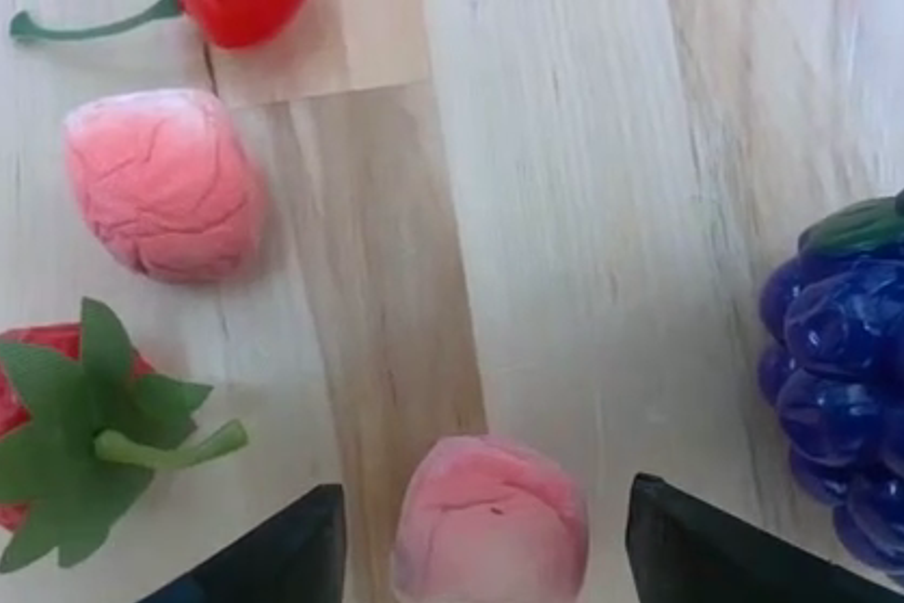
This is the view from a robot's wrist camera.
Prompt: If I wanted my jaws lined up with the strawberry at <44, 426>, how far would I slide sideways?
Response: 0.059 m left.

